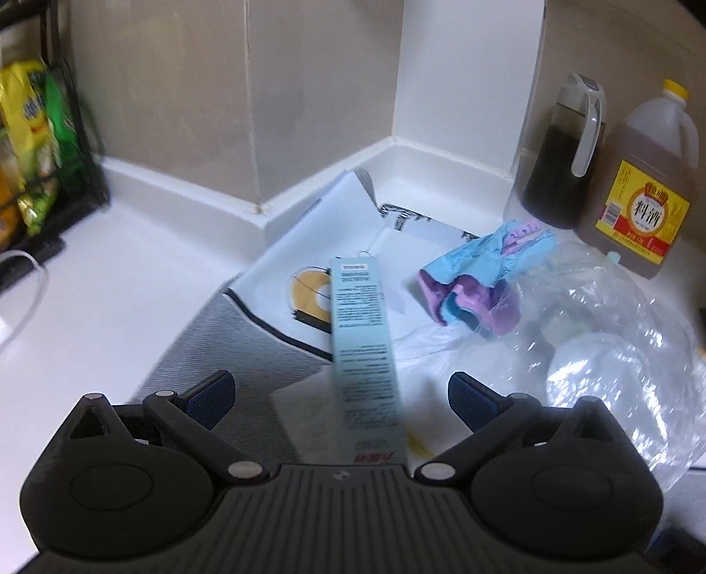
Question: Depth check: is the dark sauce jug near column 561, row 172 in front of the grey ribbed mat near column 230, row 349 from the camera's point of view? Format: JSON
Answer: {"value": false}

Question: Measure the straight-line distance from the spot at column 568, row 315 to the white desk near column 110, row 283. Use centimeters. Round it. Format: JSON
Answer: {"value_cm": 35}

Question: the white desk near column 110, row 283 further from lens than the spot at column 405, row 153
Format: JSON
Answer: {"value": false}

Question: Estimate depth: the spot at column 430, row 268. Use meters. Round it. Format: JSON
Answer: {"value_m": 0.20}

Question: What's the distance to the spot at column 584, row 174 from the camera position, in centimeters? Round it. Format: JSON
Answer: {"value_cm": 29}

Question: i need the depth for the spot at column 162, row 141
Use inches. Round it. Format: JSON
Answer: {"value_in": 9}

